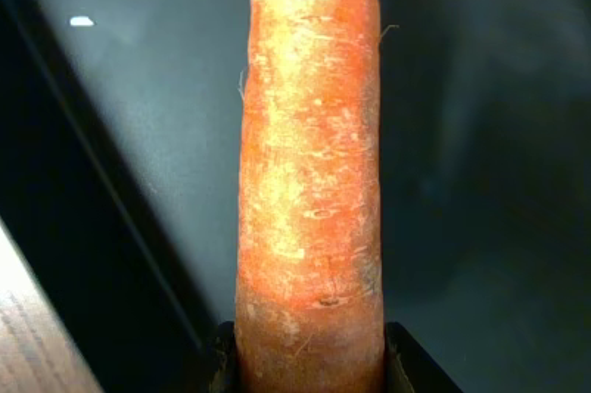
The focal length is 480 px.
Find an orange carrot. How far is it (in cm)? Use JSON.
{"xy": [308, 293], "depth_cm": 7.7}
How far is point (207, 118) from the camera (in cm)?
14.5
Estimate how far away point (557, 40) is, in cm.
14.5
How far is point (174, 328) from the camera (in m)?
0.148
